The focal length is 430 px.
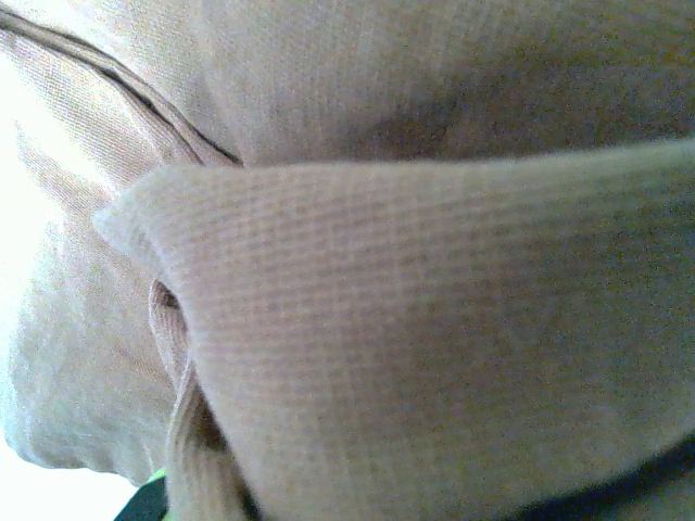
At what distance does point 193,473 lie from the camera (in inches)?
2.49

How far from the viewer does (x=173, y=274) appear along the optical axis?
72mm

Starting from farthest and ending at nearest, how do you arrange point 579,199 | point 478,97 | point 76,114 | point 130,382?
1. point 130,382
2. point 76,114
3. point 478,97
4. point 579,199

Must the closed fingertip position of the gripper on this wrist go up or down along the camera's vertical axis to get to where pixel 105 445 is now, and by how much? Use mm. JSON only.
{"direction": "down", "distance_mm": 41}

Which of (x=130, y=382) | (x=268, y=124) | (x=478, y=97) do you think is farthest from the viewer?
(x=130, y=382)

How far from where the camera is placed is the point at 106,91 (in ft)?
0.390

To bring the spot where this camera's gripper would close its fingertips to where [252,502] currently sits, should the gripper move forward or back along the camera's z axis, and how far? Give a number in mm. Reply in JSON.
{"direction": "back", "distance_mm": 35}

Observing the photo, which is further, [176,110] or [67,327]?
[67,327]

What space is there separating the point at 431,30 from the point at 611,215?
45mm

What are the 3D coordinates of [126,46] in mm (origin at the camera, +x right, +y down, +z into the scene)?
(-57, -57, 109)

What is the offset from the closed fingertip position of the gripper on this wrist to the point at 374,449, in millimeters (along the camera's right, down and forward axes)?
(3, -10, -36)

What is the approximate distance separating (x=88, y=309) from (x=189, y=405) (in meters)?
0.105

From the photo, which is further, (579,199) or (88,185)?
(88,185)

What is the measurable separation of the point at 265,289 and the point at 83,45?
0.106m

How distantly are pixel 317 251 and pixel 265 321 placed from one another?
13mm

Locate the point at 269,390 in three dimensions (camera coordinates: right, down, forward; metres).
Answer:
(-0.011, 0.018, 0.062)

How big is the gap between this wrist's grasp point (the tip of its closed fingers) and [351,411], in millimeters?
38

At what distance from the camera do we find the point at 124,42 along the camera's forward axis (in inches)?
4.29

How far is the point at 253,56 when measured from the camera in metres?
0.093

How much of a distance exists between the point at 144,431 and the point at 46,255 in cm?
7.6

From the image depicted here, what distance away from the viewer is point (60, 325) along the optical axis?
0.528 ft

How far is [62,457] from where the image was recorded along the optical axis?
189 millimetres

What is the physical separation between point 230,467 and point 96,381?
12.4 cm

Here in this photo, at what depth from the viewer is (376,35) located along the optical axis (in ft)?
0.263

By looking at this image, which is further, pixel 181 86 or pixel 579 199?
pixel 181 86

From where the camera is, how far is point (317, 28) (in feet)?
0.278

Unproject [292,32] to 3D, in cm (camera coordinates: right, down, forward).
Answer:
(-1.1, -4.8, 8.7)
